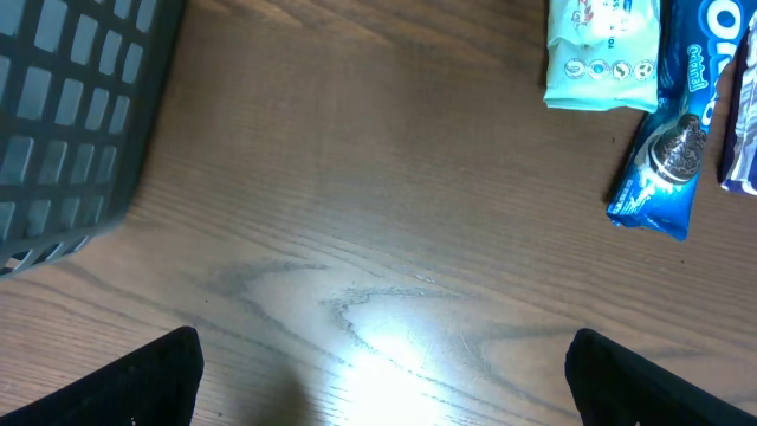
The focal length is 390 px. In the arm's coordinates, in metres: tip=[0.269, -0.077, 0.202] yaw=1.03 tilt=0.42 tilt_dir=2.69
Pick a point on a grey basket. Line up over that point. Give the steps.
Grey basket: at (71, 108)
Going straight down, the gripper lands at: (389, 246)
Gap right in the picture ≈ -0.184 m
Gap up in the picture ≈ 0.088 m
Picture right, in the arm's axes = (cos(yaw), sin(yaw)) = (cos(1.03), sin(1.03)) = (0.515, 0.857)
Picture up, in the arm's axes = (-sin(yaw), cos(yaw)) = (-0.857, 0.515)
Move = gap right × picture right + gap up × picture up = -0.184 × (0.515, 0.857) + 0.088 × (-0.857, 0.515) = (-0.170, -0.112) m
New position = tip + move = (0.269, -0.077) + (-0.170, -0.112) = (0.099, -0.189) m
Distance to move = √((-0.170)² + (-0.112)²) = 0.204 m
Already lined up (within 0.02 m)? 0.204 ≥ 0.02, so no
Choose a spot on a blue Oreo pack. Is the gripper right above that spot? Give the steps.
Blue Oreo pack: at (665, 160)
Going straight down, the gripper lands at: (389, 246)
Gap right in the picture ≈ 0.186 m
Gap up in the picture ≈ 0.066 m
Picture right, in the arm's axes = (cos(yaw), sin(yaw)) = (cos(1.03), sin(1.03)) = (0.515, 0.857)
Picture up, in the arm's axes = (-sin(yaw), cos(yaw)) = (-0.857, 0.515)
Move = gap right × picture right + gap up × picture up = 0.186 × (0.515, 0.857) + 0.066 × (-0.857, 0.515) = (0.039, 0.193) m
New position = tip + move = (0.269, -0.077) + (0.039, 0.193) = (0.308, 0.116) m
Distance to move = √(0.039² + 0.193²) = 0.197 m
Lined up (within 0.02 m)? 0.197 ≥ 0.02, so no
